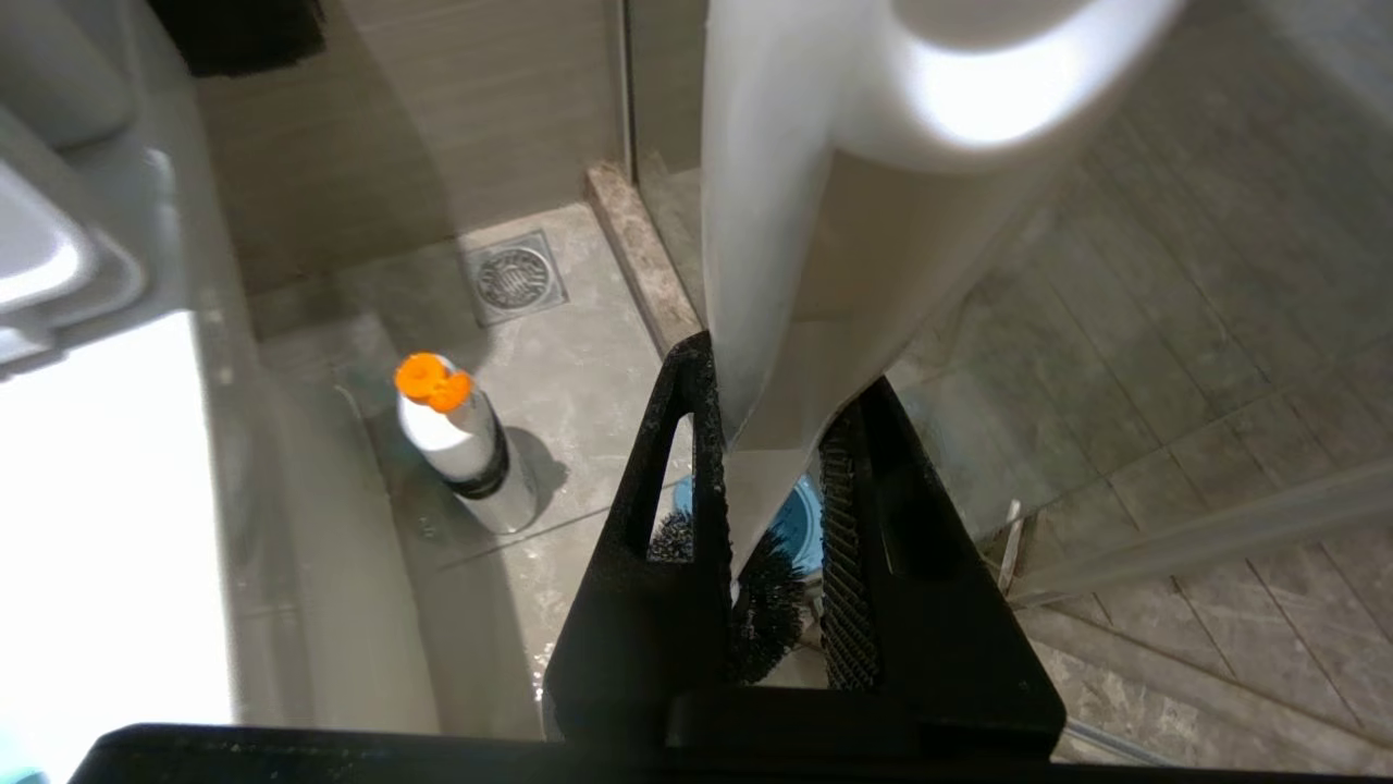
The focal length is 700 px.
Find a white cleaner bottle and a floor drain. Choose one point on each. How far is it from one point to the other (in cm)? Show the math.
White cleaner bottle: at (452, 428), depth ≈ 46.4 cm
Floor drain: at (509, 268), depth ≈ 79.2 cm
Difference across the image ≈ 17.3 cm
Depth difference = 79.2 - 46.4 = 32.8 cm
Distance = √(difference across the image² + depth difference²) = √(17.3² + 32.8²) = 37.1 cm
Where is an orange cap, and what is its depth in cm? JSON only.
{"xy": [438, 388], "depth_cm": 44.0}
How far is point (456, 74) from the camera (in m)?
0.624
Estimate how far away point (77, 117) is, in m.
0.285
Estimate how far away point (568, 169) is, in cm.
78.3
